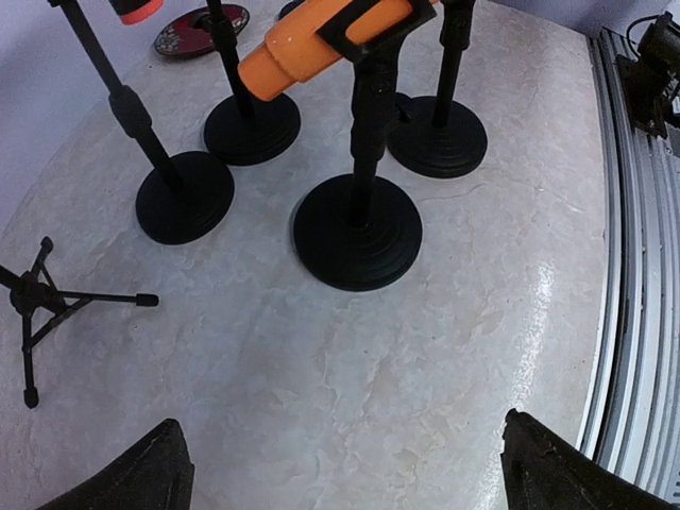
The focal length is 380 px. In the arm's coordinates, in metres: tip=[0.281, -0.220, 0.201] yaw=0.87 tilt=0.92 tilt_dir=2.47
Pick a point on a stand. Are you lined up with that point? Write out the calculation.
Stand: at (438, 140)
Where the gripper would land, going straight down: (356, 433)
Gap right in the picture ≈ 0.093 m
Gap up in the picture ≈ 0.271 m
Picture right, in the arm's axes = (cos(yaw), sin(yaw)) = (cos(0.87), sin(0.87)) = (0.645, 0.764)
Picture up, in the arm's axes = (-sin(yaw), cos(yaw)) = (-0.764, 0.645)
Move = gap right × picture right + gap up × picture up = 0.093 × (0.645, 0.764) + 0.271 × (-0.764, 0.645) = (-0.147, 0.246) m
New position = tip + move = (0.281, -0.220) + (-0.147, 0.246) = (0.134, 0.026) m
Length of the move = √((-0.147)² + 0.246²) = 0.287 m
Lined up (within 0.02 m)? 0.287 ≥ 0.02, so no
